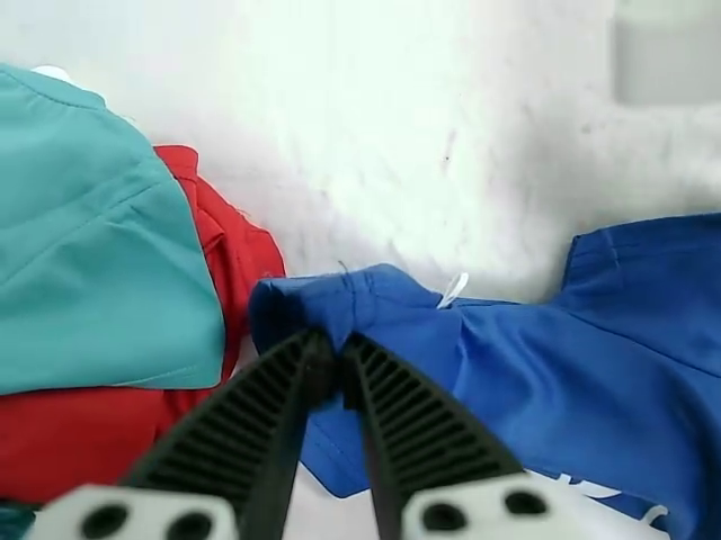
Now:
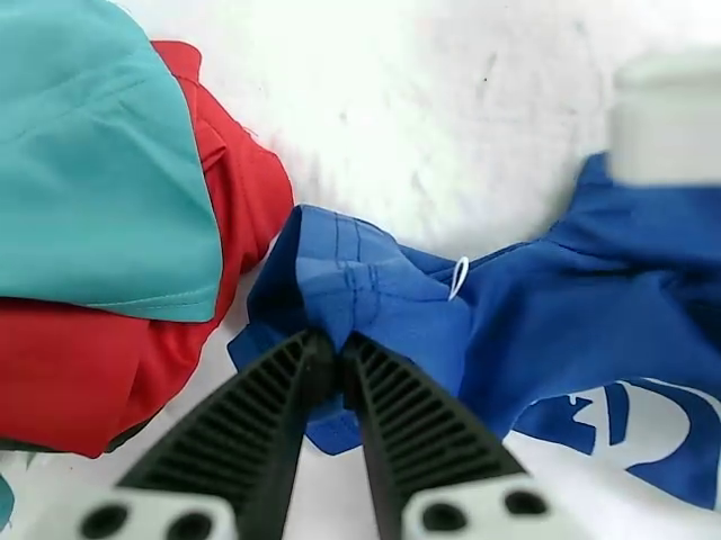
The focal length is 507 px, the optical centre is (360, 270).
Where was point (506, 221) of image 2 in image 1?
[473, 280]
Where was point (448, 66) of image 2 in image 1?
[414, 148]
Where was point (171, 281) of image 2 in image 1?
[182, 357]
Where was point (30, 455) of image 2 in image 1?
hidden
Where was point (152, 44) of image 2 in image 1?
[155, 151]
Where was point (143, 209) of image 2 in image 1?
[155, 297]
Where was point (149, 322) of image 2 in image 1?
[163, 392]
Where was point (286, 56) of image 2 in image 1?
[272, 145]
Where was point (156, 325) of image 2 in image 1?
[169, 394]
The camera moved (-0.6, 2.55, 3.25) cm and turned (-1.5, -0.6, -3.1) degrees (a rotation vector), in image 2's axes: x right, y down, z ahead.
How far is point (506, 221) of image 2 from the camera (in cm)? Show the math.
In image 1: (473, 280)
Lens distortion: small
Without the rotation = (473, 280) rotated by (1.5, 0.6, 3.1) degrees = (478, 273)
Disparity in y = 273 - 221 = 52 px
Pixels from centre = 273 - 270 = 3 px
Depth = (focal length * move down - pixels from centre * move ahead) / disparity = (507 * 2.55 - 3 * 3.25) / 52 = (1292.85 - 9.75) / 52 = 1283.1 / 52 = 24.7 cm
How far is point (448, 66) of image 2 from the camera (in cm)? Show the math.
In image 1: (414, 148)
Lens distortion: small
Without the rotation = (414, 148) rotated by (1.5, 0.6, 3.1) degrees = (427, 137)
Disparity in y = 137 - 66 = 71 px
Pixels from centre = 137 - 270 = -133 px
Depth = (focal length * move down - pixels from centre * move ahead) / disparity = (507 * 2.55 - (-133) * 3.25) / 71 = (1292.85 - (-432.25)) / 71 = 1725.1 / 71 = 24.3 cm
